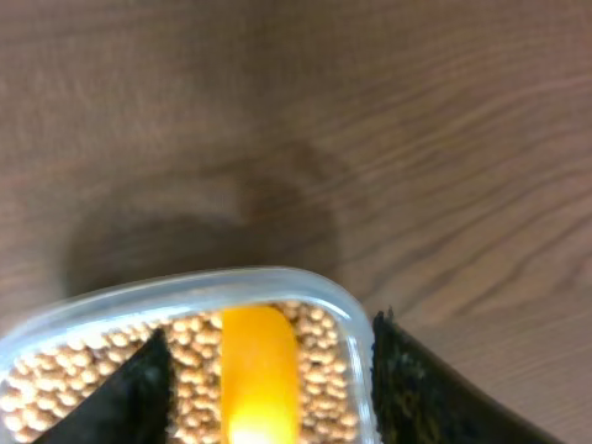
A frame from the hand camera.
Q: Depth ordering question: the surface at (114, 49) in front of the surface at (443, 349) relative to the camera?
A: yes
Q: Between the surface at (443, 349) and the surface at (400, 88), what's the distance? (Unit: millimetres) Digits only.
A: 155
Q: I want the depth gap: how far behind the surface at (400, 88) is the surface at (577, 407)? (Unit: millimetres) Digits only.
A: 53
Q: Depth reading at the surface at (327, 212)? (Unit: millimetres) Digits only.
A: 222
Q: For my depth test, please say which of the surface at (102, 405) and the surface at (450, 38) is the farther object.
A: surface at (450, 38)
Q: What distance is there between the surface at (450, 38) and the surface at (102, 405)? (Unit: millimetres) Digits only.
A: 237
